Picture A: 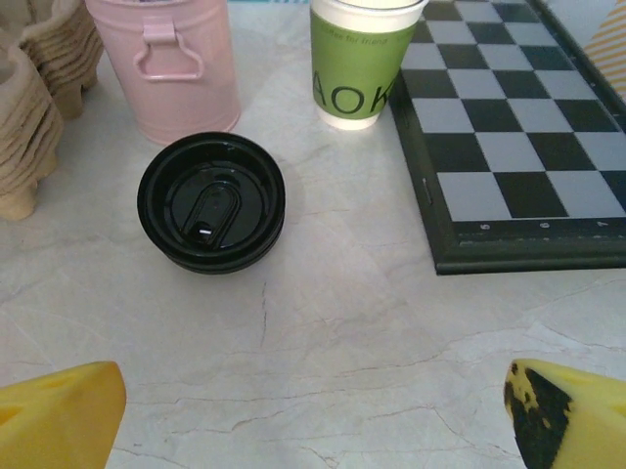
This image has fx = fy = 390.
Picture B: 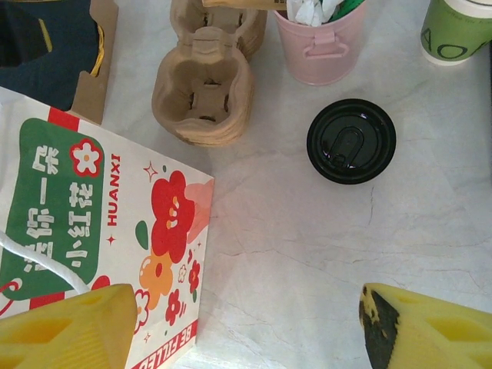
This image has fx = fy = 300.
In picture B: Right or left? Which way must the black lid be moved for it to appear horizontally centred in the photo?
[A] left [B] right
[A] left
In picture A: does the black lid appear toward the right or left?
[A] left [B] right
[A] left
